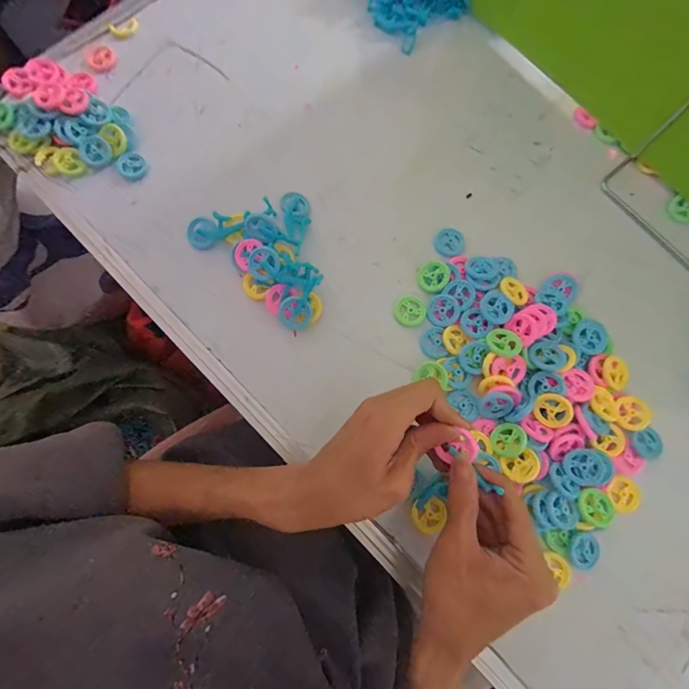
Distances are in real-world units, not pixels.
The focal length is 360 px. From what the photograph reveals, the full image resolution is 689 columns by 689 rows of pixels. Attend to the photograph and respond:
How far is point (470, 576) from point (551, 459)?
0.138 meters

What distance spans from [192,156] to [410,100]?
0.785 feet

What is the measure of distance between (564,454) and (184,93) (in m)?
0.515

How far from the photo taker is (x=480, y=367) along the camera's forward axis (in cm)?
32.2

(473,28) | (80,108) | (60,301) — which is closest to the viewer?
(80,108)

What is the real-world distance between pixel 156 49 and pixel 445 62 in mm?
322

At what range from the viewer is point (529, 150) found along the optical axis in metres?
0.389

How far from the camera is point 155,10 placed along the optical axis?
0.422 metres

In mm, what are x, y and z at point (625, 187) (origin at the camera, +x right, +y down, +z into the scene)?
(295, -165, 383)

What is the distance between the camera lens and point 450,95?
0.397 meters

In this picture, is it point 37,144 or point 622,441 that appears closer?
point 622,441

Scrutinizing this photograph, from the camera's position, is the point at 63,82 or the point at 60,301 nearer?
the point at 63,82

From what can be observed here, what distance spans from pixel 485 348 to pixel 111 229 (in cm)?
37.5

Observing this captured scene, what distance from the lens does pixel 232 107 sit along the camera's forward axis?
385 mm

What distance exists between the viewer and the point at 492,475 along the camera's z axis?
249mm

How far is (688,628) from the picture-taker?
11.55 inches

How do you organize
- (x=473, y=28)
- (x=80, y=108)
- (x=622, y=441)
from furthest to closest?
(x=473, y=28) → (x=80, y=108) → (x=622, y=441)

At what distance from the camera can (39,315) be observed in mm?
593

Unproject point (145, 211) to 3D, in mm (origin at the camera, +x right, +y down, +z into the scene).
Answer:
(-199, -133, 365)

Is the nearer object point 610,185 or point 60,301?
point 610,185

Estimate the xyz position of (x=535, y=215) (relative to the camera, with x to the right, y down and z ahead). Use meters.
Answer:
(0.201, -0.135, 0.383)

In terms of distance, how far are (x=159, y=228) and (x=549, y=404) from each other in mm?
399

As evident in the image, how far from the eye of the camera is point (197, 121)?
1.255ft
